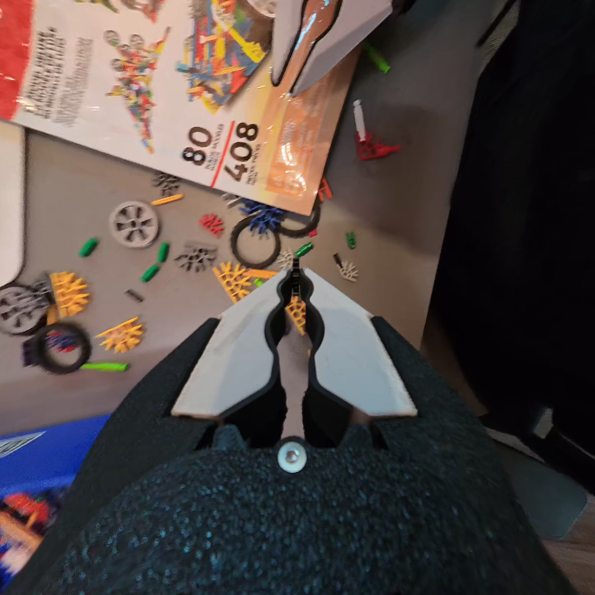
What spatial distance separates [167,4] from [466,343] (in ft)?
1.386

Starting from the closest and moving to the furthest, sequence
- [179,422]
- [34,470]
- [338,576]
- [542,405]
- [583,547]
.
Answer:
[338,576] < [179,422] < [34,470] < [542,405] < [583,547]

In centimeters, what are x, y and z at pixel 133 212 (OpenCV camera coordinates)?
(-13.9, -7.2, 21.2)

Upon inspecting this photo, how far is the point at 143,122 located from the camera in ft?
0.673

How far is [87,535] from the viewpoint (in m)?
0.042

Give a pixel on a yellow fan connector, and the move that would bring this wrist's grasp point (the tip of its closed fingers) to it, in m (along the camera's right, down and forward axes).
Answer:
(235,280), offset (-0.056, 0.001, 0.072)

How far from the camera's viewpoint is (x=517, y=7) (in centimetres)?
21.0

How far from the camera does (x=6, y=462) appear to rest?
0.170m

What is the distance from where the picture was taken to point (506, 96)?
0.615ft

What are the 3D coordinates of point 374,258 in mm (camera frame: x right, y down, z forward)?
(71, -36, 230)

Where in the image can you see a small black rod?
(295,265)

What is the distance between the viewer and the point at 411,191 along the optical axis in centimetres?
22.7

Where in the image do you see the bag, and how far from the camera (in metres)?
(161, 97), 0.205 metres

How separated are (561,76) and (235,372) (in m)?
0.258

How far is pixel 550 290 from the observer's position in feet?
0.569

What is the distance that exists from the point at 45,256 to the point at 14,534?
24.7cm

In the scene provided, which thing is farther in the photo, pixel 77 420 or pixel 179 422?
pixel 77 420

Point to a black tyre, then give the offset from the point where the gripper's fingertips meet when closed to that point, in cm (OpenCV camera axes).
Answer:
[256,244], offset (-3.7, -3.2, 7.2)

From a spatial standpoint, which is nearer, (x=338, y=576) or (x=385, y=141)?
(x=338, y=576)

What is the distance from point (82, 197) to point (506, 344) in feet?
1.310

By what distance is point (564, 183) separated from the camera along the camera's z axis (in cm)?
15.3
